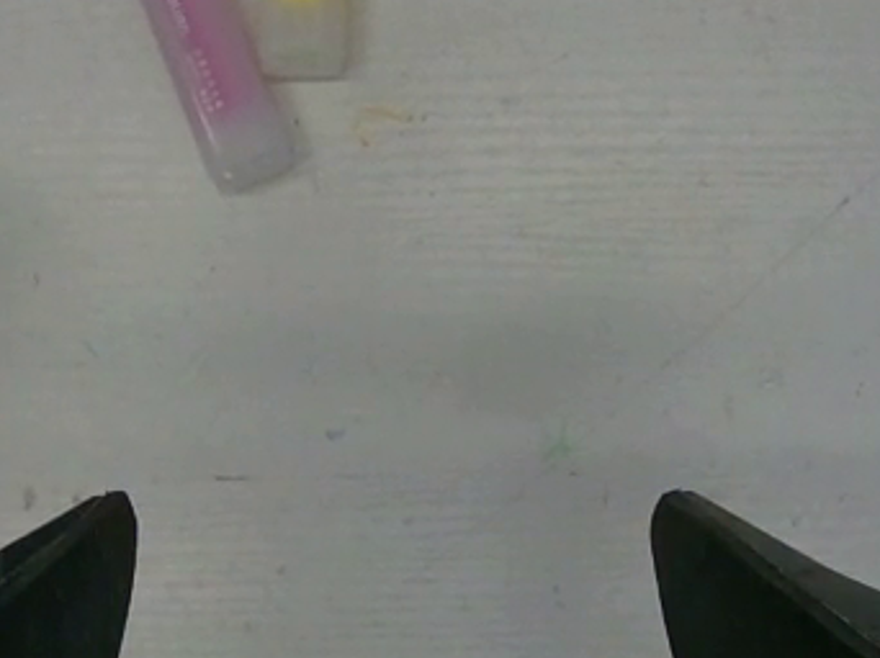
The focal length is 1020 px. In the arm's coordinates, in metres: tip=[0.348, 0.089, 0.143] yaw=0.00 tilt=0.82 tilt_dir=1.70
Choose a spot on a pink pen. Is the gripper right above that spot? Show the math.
Pink pen: at (204, 8)
Going straight down, the gripper lands at: (467, 382)
Offset right in the picture ≈ -0.069 m
Offset up in the picture ≈ 0.100 m
Picture right, in the arm's axes = (cos(yaw), sin(yaw)) = (cos(0.00), sin(0.00)) = (1.000, 0.000)
Picture up, in the arm's axes = (-sin(yaw), cos(yaw)) = (0.000, 1.000)
Move = offset right * picture right + offset up * picture up = -0.069 * (1.000, 0.000) + 0.100 * (0.000, 1.000) = (-0.069, 0.100) m
Target = tip + move = (0.348, 0.089) + (-0.069, 0.100) = (0.279, 0.189) m
Length of the move = sqrt((-0.069)^2 + 0.100^2) = 0.121 m
Lined up (within 0.02 m)? 0.121 >= 0.02, so no
